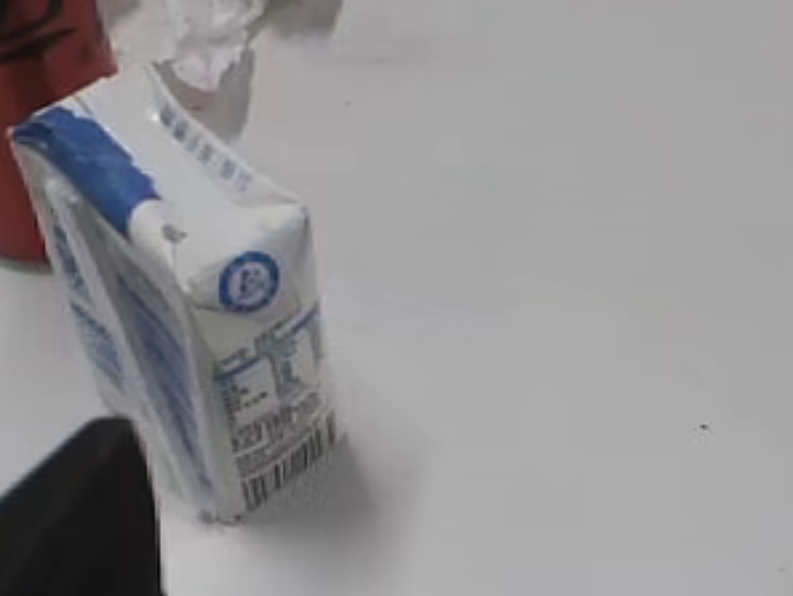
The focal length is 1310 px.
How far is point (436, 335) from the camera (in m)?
0.381
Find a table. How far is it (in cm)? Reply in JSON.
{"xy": [770, 54], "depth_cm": 46.1}
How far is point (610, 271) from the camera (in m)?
0.399
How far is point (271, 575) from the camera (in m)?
0.332
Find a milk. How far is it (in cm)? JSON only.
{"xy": [185, 298], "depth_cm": 26.2}
